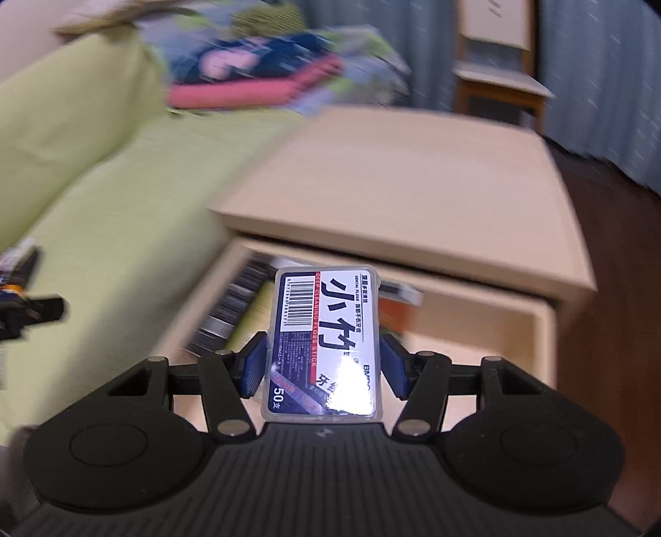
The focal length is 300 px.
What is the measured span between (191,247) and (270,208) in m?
0.252

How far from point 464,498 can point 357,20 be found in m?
2.104

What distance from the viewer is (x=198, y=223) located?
1.794 ft

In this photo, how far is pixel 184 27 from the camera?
904 millimetres

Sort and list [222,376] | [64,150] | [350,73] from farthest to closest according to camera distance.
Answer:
[350,73] → [64,150] → [222,376]

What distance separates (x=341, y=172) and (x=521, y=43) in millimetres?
1609

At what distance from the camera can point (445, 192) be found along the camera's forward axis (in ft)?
1.107

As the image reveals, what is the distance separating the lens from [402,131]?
18.13 inches

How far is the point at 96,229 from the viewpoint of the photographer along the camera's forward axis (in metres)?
0.488

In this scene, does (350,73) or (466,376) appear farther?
(350,73)

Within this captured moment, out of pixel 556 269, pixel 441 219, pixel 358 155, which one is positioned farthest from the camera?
pixel 358 155

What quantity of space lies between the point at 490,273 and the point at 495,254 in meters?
0.018

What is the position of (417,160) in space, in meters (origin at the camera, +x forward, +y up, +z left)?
(0.391, 0.164, -0.127)

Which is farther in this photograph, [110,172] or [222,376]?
[110,172]

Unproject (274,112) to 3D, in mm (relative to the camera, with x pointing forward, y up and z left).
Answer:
(799, 481, 131)

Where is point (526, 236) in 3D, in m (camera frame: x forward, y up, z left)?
(0.274, 0.048, -0.208)

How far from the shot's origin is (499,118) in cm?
139.7

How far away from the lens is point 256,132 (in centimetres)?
69.8

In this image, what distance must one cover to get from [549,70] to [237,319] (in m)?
1.942

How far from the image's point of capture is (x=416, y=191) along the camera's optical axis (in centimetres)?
34.3

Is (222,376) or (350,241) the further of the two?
(350,241)

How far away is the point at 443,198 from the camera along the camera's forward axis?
0.329m

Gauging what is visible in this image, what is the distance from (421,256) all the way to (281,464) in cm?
26.8
